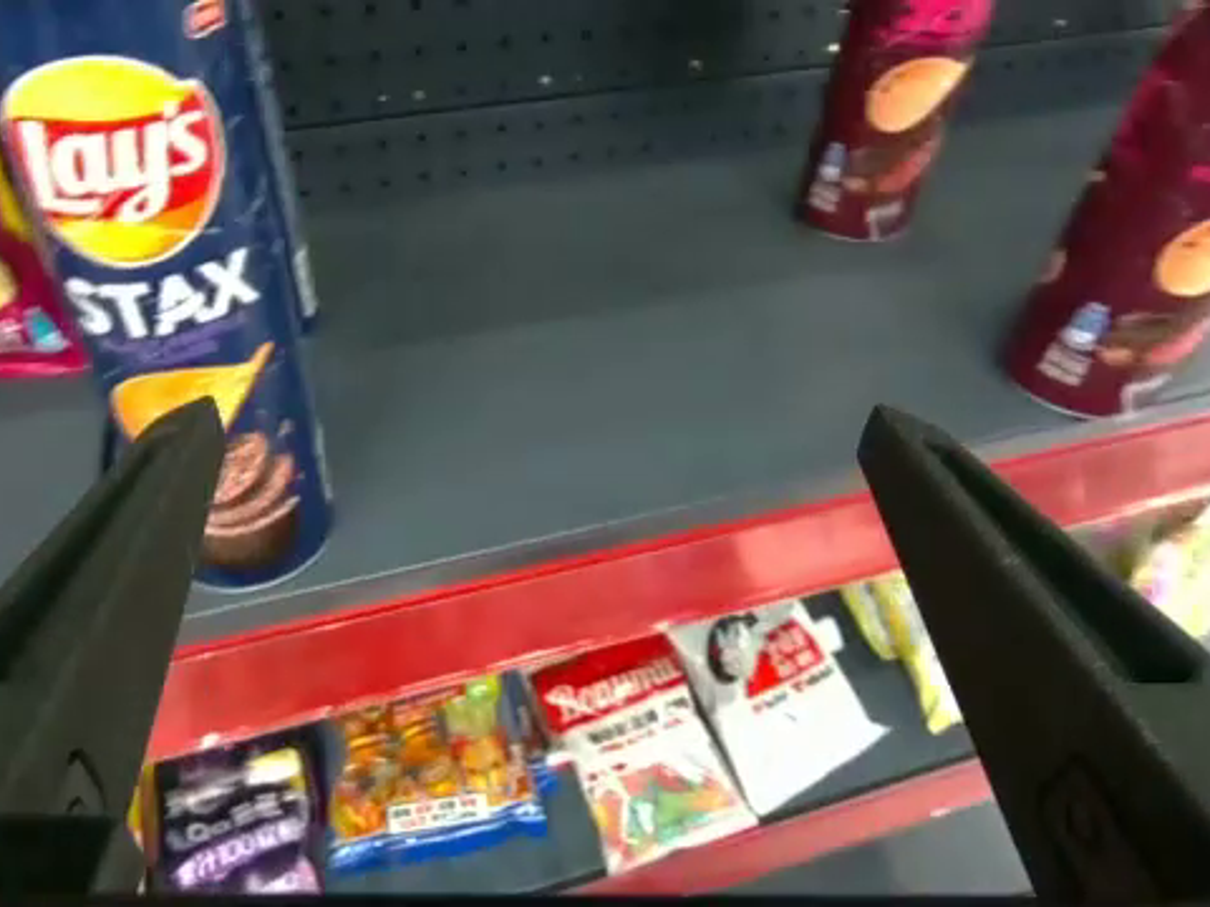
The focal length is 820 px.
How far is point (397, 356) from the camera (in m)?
0.391
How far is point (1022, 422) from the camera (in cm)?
34.9
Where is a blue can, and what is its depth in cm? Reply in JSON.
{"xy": [124, 89], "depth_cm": 17.2}
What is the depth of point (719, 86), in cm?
52.0
